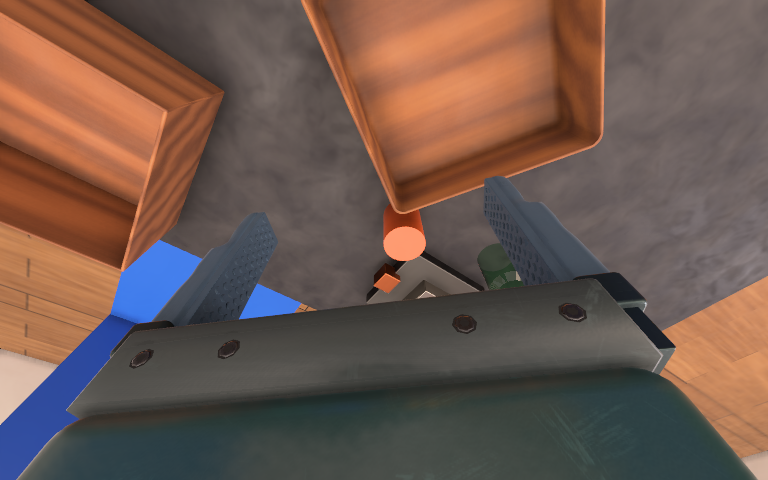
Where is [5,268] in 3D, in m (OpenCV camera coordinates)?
(-1.788, 0.135, 1.383)

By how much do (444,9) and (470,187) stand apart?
0.481ft

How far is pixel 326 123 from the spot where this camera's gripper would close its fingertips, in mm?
183

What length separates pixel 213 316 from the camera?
10.3cm

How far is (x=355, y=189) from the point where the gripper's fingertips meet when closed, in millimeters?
191

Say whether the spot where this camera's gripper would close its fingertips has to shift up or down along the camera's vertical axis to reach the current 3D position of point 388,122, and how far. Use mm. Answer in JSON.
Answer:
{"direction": "up", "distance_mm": 102}

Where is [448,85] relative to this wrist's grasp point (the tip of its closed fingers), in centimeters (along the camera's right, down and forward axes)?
(6.5, -12.9, 12.0)

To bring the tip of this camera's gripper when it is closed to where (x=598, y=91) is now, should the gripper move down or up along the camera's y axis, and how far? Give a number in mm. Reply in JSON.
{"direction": "up", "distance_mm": 96}

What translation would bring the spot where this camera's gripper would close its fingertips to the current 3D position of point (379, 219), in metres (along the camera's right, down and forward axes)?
(0.000, -0.011, 0.206)

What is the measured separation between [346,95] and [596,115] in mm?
195

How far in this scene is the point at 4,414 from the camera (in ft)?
5.165

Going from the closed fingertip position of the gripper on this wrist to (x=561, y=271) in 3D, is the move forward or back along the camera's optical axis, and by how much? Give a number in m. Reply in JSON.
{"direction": "back", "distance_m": 0.068}

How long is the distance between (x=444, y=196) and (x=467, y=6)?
154 millimetres

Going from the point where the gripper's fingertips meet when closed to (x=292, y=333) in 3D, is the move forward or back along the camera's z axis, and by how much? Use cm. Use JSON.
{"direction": "back", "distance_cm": 8.8}

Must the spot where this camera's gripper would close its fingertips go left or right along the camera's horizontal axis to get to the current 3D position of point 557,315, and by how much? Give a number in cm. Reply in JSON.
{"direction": "right", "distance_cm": 3.9}

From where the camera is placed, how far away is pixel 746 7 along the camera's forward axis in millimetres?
244

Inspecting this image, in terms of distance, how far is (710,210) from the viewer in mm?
353

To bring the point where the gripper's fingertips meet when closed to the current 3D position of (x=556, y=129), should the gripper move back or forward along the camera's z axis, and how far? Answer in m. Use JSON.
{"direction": "forward", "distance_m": 0.130}

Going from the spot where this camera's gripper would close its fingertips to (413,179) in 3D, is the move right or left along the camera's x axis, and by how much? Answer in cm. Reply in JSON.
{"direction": "right", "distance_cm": 3.7}

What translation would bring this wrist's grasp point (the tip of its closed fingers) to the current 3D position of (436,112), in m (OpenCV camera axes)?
(0.056, -0.110, 0.133)
